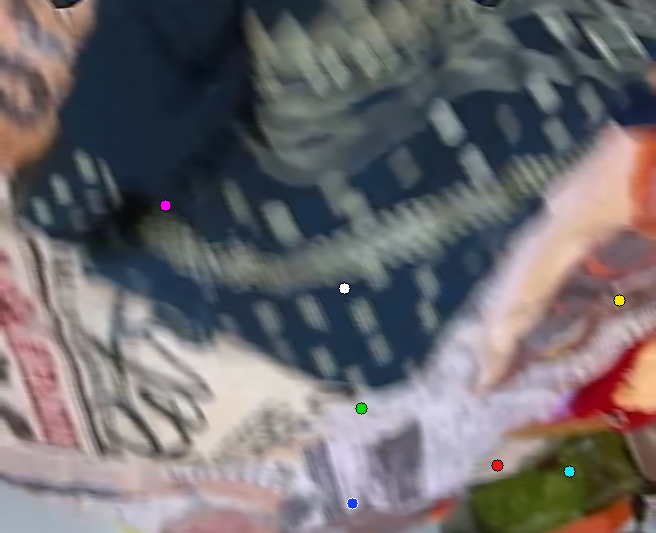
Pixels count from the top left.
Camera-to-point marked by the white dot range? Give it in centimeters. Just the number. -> 18.7
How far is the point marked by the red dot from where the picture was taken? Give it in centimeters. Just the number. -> 103.7
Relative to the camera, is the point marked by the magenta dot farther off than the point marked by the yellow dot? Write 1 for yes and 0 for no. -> 0
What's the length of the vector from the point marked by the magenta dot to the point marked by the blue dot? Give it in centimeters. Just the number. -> 57.3
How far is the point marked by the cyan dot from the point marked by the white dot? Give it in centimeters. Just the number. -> 157.0
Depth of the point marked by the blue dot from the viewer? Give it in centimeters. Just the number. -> 62.1
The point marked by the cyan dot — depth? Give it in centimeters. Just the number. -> 137.9
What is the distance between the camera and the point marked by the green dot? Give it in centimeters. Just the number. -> 41.1
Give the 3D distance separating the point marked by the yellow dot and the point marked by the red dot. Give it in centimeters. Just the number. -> 73.1
